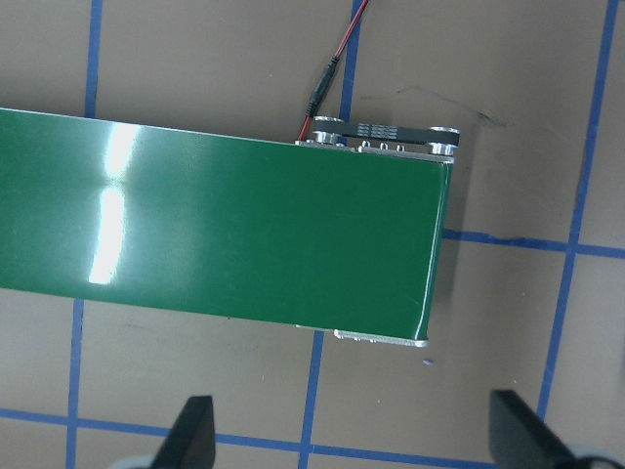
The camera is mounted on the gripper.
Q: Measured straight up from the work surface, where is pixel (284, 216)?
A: Its height is 7 centimeters.
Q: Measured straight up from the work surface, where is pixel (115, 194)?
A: It's 7 centimeters up.
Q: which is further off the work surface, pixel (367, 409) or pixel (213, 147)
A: It's pixel (213, 147).
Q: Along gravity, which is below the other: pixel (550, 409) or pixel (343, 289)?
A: It's pixel (550, 409).
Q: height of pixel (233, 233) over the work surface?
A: Its height is 7 centimeters.
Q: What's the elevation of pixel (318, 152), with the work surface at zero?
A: Its height is 7 centimeters.
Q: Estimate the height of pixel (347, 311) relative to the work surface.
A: It's 7 centimeters up.
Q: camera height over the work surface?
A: The camera is at 44 centimeters.
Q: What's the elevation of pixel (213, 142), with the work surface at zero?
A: It's 7 centimeters up.
